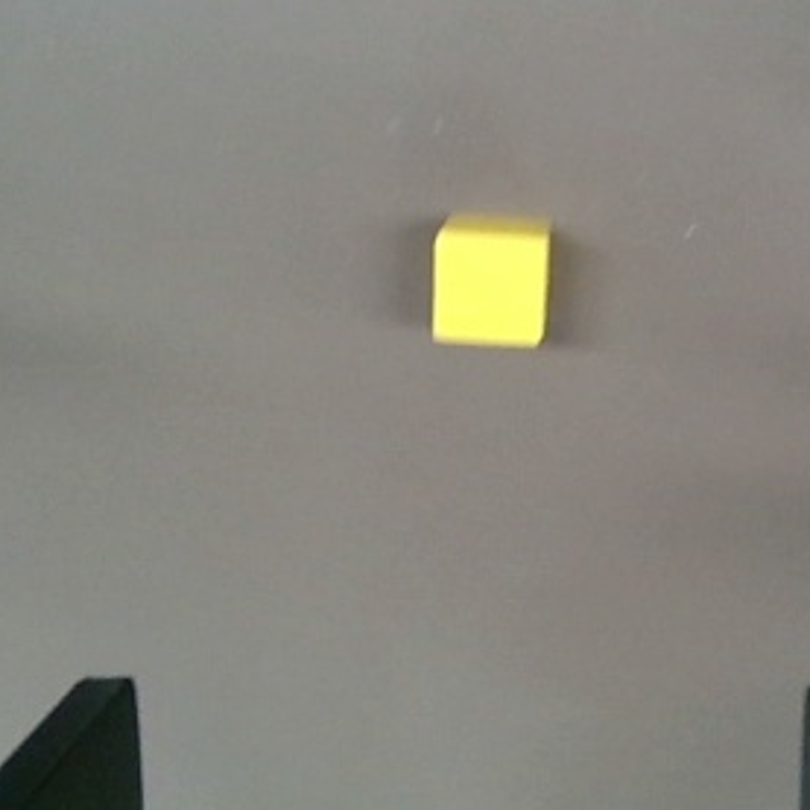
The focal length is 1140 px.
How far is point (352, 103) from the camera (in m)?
0.532
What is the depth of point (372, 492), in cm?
57.9
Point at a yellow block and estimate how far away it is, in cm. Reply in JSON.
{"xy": [486, 255], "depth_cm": 49.9}
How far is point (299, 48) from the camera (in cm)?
52.7
